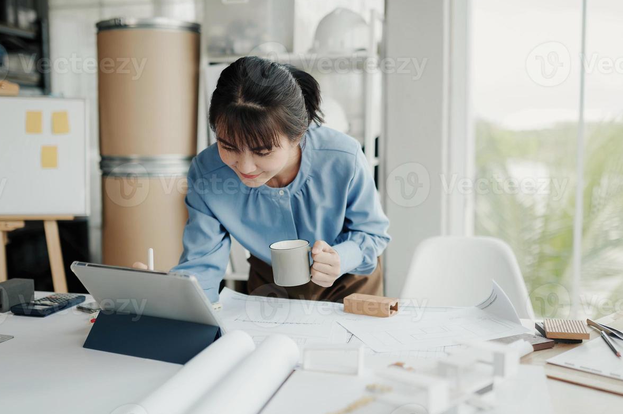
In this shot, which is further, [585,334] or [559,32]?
[559,32]

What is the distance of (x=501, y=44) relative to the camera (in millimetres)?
3158

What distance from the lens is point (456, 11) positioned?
2704 mm

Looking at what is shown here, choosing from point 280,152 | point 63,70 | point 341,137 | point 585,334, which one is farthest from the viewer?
point 63,70

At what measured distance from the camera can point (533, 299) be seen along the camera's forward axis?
350 cm

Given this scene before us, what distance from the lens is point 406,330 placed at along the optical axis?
3.80ft

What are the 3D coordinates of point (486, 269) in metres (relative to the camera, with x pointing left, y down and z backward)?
(-0.52, 0.19, -1.71)

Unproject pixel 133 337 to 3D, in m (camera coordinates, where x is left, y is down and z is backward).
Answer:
(0.33, 0.24, -1.04)

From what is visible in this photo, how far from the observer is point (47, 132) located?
8.24ft

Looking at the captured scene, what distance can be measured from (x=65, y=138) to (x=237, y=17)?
39.4 inches

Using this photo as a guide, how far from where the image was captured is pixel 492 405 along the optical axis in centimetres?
73

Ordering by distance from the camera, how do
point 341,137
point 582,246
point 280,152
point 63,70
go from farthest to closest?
point 63,70
point 582,246
point 341,137
point 280,152

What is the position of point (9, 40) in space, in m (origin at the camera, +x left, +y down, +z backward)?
(1.95, -1.07, -3.64)

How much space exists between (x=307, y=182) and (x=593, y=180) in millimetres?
2342

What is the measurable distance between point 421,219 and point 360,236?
122 cm

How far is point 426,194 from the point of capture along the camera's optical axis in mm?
2670

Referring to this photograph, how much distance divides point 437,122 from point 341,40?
594 millimetres

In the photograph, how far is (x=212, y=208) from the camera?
1.49 metres

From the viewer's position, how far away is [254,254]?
1.64 meters

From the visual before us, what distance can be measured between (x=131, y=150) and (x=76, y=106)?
13.5 inches

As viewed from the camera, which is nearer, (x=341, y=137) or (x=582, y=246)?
(x=341, y=137)

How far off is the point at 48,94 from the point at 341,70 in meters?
2.26

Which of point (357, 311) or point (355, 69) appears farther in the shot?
point (355, 69)
